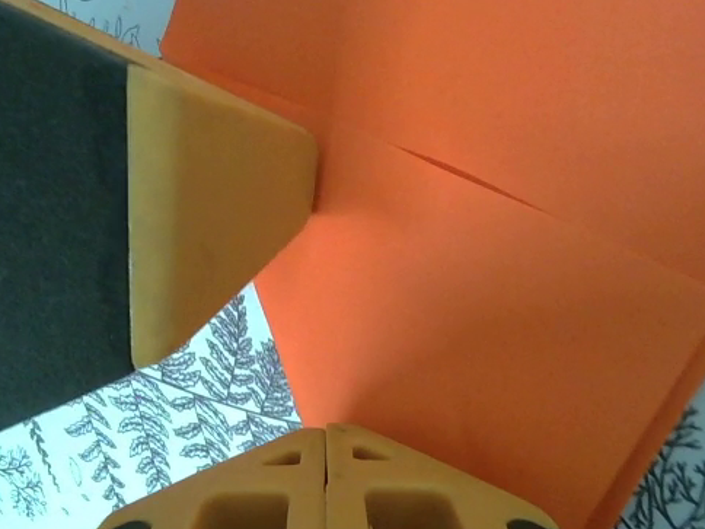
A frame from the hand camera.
what depth is the folded paper at (511, 117) at
A rough figure will do.
Answer:
Somewhere near 8 cm.
I need to know which of the surface at (168, 50) and the surface at (651, 28) is farther from the camera.
Answer:
The surface at (168, 50) is further.
How far away from the viewer does the surface at (581, 188) sit? A rough figure will do.
Answer:
It's roughly 7 cm from the lens.
Which is farther out, the surface at (410, 47) or the surface at (29, 483)?
Answer:
That would be the surface at (29, 483).
How far into the scene is the surface at (431, 493), counting from the camera? A rough figure will do.
Answer:
Looks like 7 cm.
